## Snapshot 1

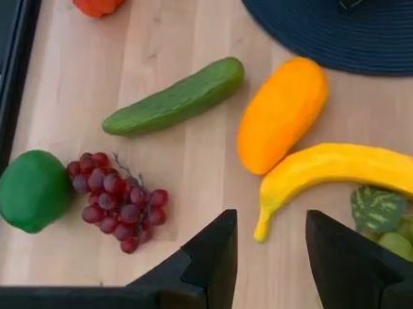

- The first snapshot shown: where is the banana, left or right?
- Right
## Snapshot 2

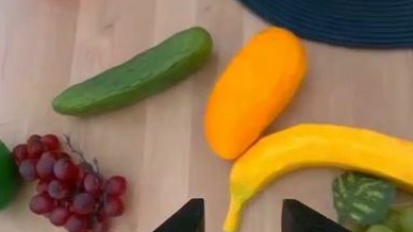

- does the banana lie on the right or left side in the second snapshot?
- Right
